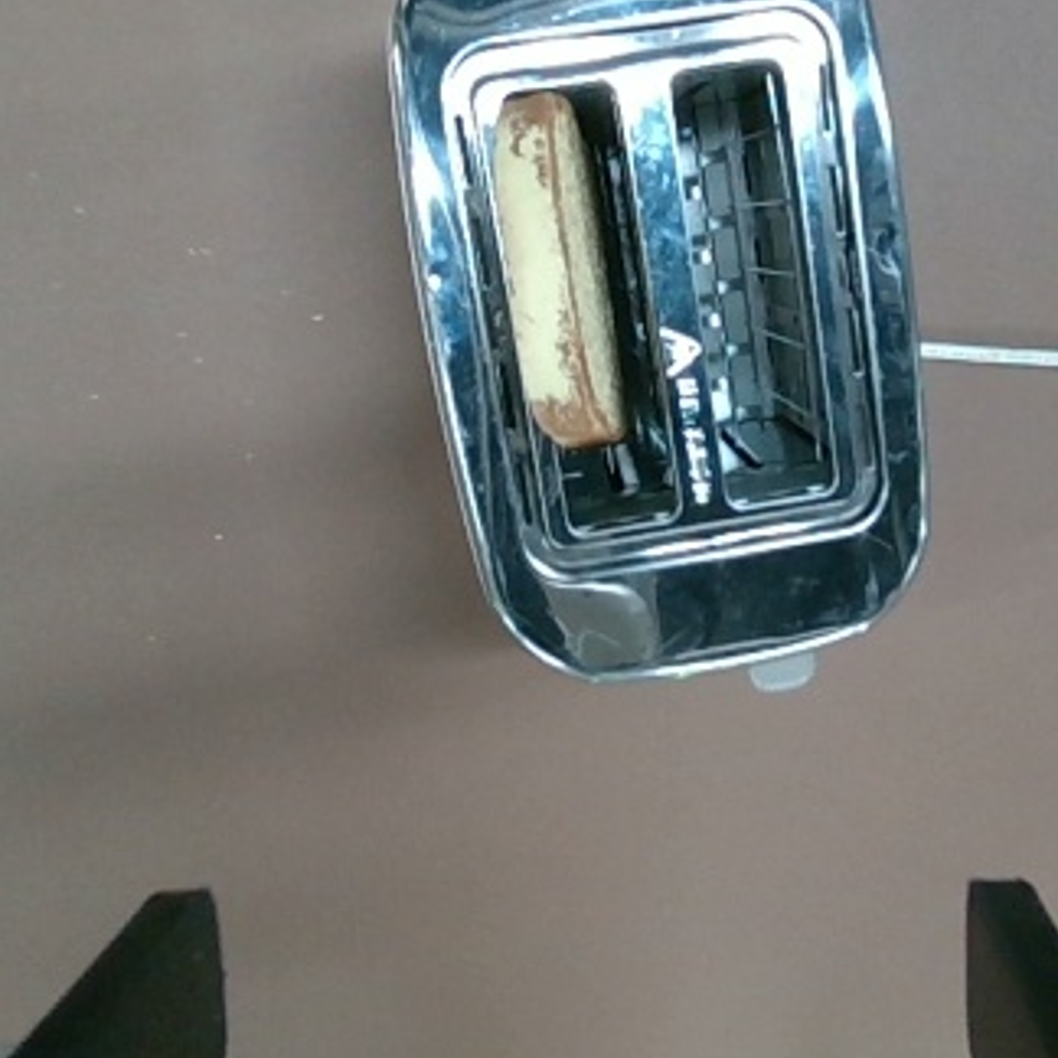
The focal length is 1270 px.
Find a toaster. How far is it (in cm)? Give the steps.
Location: (654, 210)
Opposite edges: (427, 328), (905, 254)
Apparent size = sqrt((905 - 427)^2 + (328 - 254)^2) = 484 px
Real size: about 15.3 cm
Depth = focal length * real size / apparent size = 1270 * 15.3 / 484 = 40.1 cm
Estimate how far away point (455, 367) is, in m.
0.39
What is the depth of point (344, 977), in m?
0.61
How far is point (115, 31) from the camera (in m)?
0.53
